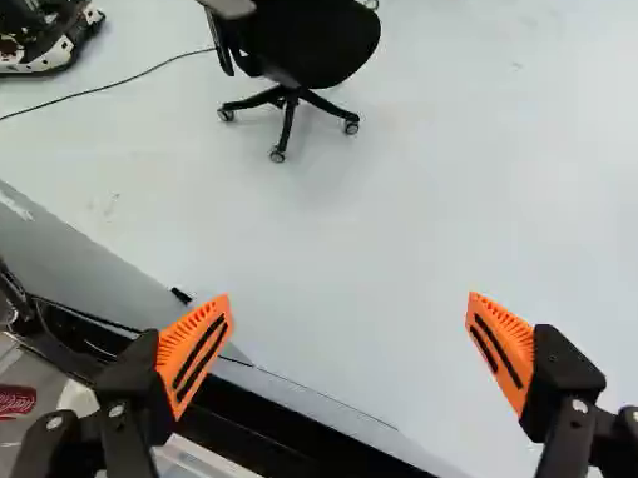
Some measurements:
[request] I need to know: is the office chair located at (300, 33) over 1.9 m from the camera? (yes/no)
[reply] no
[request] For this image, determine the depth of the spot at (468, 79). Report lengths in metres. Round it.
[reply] 1.6
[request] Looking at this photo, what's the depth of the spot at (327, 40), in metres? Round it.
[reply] 1.0
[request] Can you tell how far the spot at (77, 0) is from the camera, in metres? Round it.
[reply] 1.8
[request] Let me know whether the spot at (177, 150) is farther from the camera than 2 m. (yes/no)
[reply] no
